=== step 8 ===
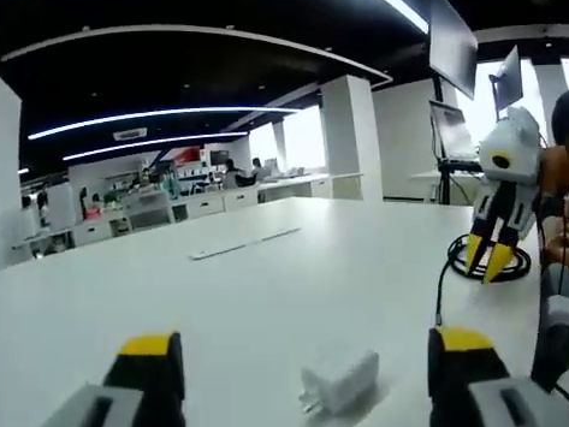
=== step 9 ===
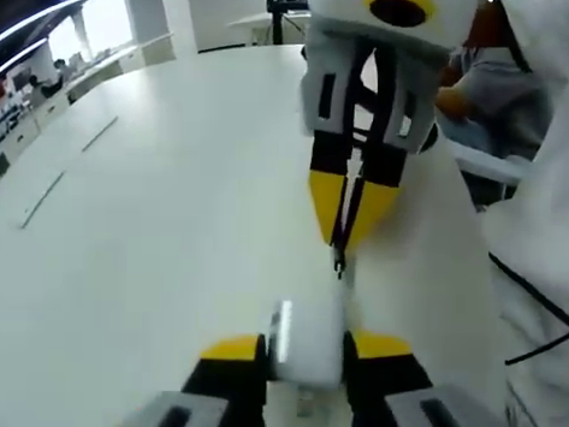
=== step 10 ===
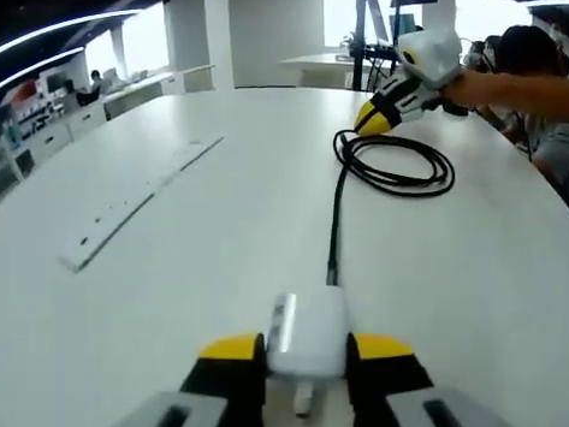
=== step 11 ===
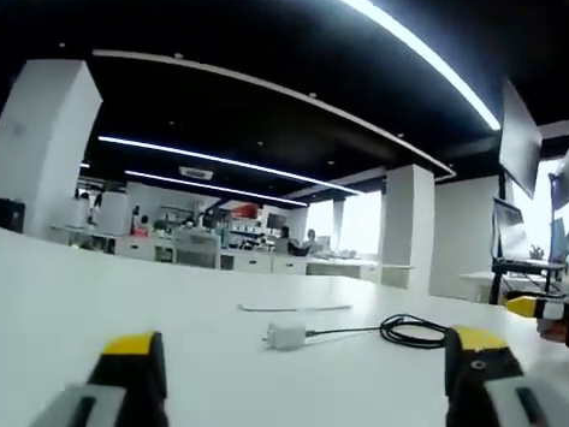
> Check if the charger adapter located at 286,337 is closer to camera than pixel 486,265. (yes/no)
yes
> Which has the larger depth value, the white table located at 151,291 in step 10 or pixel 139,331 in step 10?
the white table located at 151,291 in step 10
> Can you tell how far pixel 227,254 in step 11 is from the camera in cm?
about 250.0 centimeters
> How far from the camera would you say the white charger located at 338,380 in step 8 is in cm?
about 12.9 centimeters
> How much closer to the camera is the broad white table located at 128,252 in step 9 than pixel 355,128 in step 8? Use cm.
411.4 centimeters
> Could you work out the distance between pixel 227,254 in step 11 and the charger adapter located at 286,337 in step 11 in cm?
about 226.0 centimeters
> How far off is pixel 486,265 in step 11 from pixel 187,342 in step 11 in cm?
about 532.7 centimeters
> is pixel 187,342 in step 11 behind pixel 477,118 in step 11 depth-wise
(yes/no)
no
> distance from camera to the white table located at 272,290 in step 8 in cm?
about 34.9 centimeters
